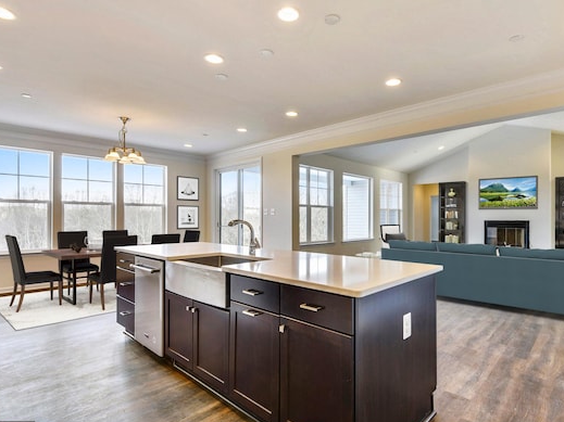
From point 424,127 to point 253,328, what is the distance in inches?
130

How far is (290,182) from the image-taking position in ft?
19.1

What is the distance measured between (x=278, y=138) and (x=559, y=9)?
4275mm

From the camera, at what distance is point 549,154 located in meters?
7.04

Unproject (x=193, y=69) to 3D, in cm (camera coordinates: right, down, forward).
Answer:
(-82, -134, 322)

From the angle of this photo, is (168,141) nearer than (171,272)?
No

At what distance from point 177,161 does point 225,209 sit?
4.83 ft

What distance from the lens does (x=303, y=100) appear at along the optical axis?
3962 millimetres

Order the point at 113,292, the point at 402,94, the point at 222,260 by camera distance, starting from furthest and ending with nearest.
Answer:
the point at 113,292, the point at 402,94, the point at 222,260

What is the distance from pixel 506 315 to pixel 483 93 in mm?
2709

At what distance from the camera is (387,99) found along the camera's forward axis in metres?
3.83

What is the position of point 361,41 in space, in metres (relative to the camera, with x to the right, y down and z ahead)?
(0.64, -1.35, 2.60)

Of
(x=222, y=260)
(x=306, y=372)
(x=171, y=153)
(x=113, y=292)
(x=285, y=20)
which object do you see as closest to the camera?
(x=306, y=372)

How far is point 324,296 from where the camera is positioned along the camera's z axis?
1558 mm

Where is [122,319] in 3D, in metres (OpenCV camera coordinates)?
(-1.60, 1.10, 3.45)

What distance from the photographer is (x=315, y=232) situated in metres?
7.52

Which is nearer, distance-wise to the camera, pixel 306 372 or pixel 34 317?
pixel 306 372

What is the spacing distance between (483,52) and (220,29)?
216cm

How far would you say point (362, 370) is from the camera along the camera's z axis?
4.82ft

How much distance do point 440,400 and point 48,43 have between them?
4.01 m

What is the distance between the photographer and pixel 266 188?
6305 mm

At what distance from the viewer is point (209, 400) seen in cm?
227
